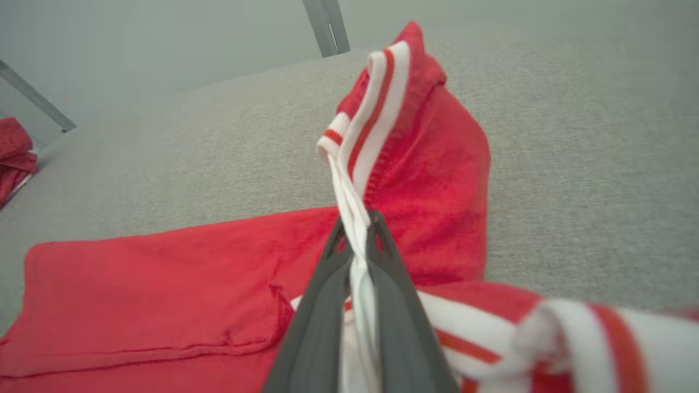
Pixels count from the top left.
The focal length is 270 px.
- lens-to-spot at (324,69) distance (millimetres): 313
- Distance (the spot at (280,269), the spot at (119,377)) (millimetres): 109
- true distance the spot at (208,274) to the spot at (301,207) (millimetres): 73
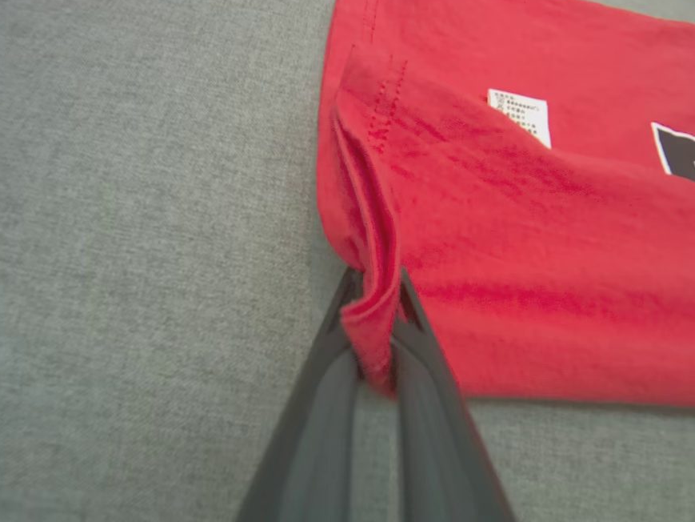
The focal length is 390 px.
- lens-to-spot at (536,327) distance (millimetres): 114
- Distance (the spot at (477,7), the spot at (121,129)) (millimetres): 160
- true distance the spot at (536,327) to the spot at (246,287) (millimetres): 84
